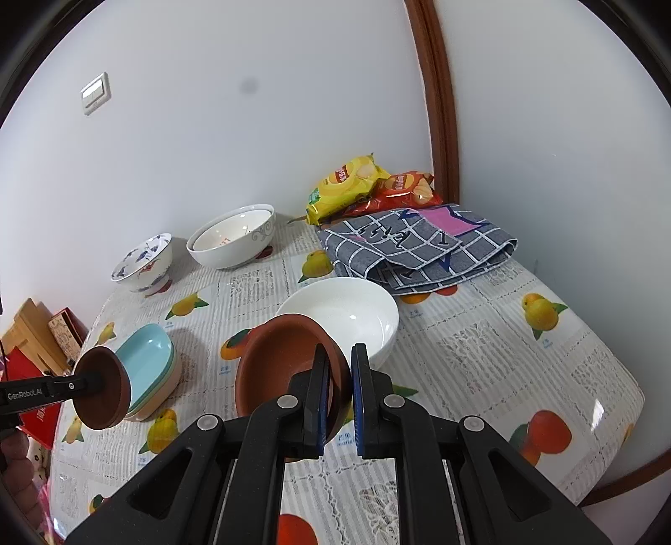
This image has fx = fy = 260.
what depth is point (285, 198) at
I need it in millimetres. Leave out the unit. 576
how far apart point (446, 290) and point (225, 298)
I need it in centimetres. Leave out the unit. 33.5
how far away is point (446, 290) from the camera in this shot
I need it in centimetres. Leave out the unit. 32.2
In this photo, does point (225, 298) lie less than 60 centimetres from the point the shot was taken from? Yep
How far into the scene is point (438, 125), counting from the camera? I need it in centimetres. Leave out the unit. 51.9
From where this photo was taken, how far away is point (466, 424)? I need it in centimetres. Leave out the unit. 6.4
